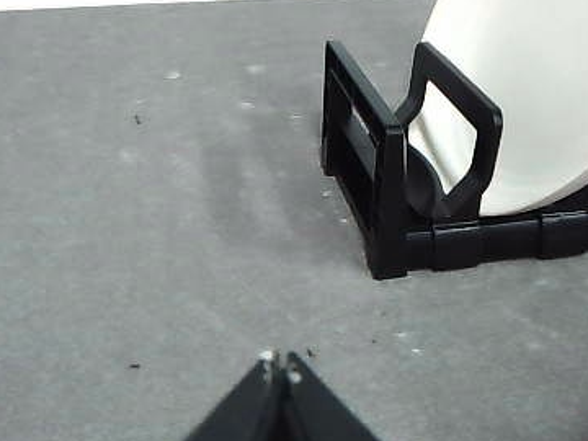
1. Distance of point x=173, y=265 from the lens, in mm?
368 mm.
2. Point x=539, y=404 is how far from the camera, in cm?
29.1 cm.
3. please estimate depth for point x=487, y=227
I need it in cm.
36.4 cm.
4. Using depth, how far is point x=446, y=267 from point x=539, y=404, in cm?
9.2 cm.
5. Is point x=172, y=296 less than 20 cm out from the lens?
Nope.
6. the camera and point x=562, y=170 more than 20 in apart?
Nope.
